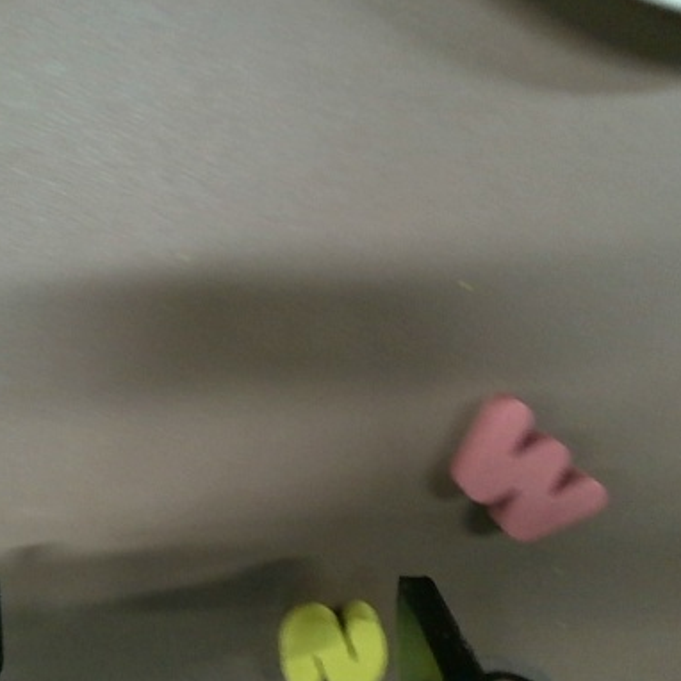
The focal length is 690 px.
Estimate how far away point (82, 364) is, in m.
0.159
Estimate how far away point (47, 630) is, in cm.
16.9
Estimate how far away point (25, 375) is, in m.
0.159
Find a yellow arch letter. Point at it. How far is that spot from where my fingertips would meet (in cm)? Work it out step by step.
Where the fingertips would meet: at (199, 593), depth ≈ 16.4 cm
Yellow arch letter: at (341, 653), depth ≈ 16.8 cm
Forward = object depth - fingertip depth = 16.8 - 16.4 = 0.4 cm
Right of the fingertips ≈ 3.4 cm
Down from the fingertips ≈ 1.6 cm
Total distance = √(forward² + right² + down²) = √(0.4² + 3.4² + 1.6²) = 3.8 cm
